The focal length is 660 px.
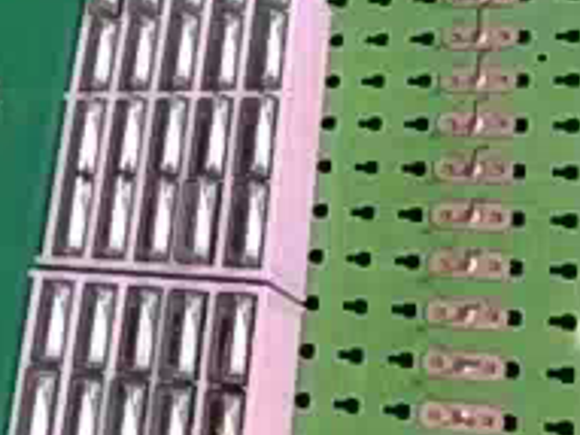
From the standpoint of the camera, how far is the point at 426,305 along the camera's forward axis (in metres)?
0.662

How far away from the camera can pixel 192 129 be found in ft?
1.942

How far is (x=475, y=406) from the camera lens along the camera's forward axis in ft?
2.059

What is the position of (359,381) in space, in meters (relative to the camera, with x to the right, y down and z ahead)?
(0.070, 0.166, 0.656)

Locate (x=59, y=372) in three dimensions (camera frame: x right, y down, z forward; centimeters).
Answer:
(-20.0, 13.5, 55.6)

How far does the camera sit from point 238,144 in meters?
0.579

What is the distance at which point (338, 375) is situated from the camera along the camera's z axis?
66.3 cm

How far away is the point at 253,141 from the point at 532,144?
0.298 metres

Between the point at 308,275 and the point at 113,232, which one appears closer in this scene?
the point at 113,232

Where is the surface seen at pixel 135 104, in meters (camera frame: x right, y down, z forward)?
(-0.144, -0.104, 0.613)

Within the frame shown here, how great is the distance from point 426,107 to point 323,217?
16.1cm

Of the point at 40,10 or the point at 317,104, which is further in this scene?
the point at 317,104

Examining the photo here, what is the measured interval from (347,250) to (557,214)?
211 millimetres

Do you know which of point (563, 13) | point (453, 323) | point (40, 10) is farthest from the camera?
point (563, 13)

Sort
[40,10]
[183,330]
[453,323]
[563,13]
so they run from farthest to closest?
[563,13]
[453,323]
[40,10]
[183,330]

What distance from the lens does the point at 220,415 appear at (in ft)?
1.692

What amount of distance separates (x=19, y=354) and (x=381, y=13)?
0.524 metres

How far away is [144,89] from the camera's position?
61.6cm

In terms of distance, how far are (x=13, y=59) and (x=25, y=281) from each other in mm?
193

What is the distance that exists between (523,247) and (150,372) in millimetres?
381

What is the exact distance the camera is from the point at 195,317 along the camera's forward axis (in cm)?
54.0

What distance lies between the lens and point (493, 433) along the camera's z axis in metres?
0.618

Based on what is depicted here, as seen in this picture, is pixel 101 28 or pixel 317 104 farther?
pixel 317 104
